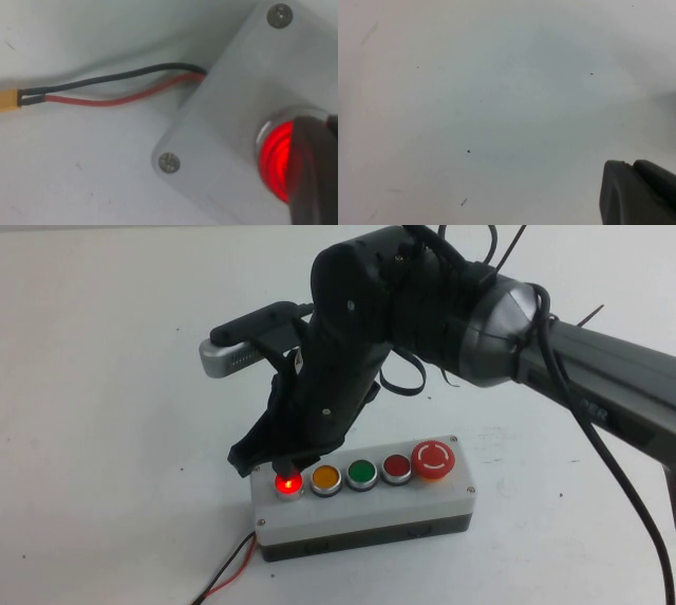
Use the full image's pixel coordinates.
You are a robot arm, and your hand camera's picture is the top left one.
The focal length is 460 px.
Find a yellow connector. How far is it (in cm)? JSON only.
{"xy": [5, 101], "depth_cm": 22.4}
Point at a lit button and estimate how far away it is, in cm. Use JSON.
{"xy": [276, 155], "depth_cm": 12.7}
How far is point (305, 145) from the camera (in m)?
0.093
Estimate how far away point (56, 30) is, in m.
0.220
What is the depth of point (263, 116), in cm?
13.9
